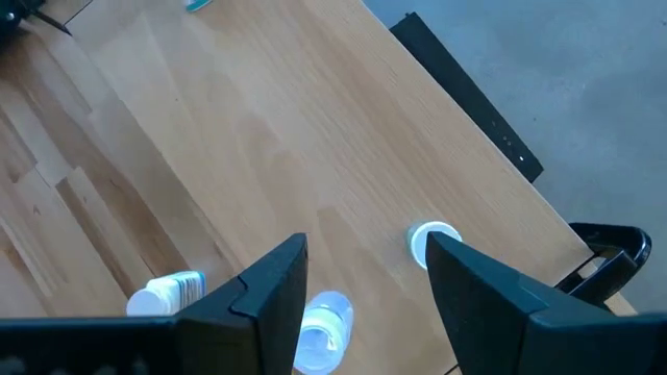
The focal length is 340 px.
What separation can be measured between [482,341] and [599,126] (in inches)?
55.45

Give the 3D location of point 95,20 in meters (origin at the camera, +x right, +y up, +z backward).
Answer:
(-0.204, 0.141, -0.278)

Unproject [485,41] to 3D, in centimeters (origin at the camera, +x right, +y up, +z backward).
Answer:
(52.8, 53.9, -121.9)

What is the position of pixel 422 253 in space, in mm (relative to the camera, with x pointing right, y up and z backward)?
(43, -34, -176)

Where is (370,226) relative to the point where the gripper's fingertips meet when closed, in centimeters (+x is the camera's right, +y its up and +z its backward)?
(1.1, -0.8, -13.2)

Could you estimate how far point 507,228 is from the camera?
230 mm

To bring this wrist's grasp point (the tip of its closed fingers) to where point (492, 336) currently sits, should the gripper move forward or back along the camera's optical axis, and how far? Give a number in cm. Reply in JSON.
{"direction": "back", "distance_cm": 3.9}

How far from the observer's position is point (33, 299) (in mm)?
423

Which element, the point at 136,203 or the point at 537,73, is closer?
the point at 136,203

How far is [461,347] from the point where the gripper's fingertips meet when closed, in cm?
3.9

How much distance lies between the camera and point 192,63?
0.267 meters

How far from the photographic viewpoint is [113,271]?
0.416 m

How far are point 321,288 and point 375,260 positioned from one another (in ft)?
0.143

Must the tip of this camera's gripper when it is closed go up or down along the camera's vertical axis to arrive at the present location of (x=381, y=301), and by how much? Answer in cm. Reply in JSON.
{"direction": "down", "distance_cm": 6.0}

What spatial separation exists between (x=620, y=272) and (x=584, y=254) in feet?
0.107

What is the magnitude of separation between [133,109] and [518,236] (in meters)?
0.306

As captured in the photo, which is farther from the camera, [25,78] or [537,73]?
[537,73]

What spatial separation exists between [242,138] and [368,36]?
0.122 meters

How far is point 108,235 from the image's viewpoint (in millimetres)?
420

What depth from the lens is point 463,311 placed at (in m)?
0.081

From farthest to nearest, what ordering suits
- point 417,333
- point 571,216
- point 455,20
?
point 455,20 → point 571,216 → point 417,333

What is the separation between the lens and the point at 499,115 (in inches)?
28.80

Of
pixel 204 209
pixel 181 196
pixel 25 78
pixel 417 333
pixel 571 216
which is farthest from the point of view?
pixel 571 216

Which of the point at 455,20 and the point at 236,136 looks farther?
the point at 455,20

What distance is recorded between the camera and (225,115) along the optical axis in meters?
0.261

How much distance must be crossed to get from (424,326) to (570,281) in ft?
0.331

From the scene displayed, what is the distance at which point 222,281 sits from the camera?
402 mm
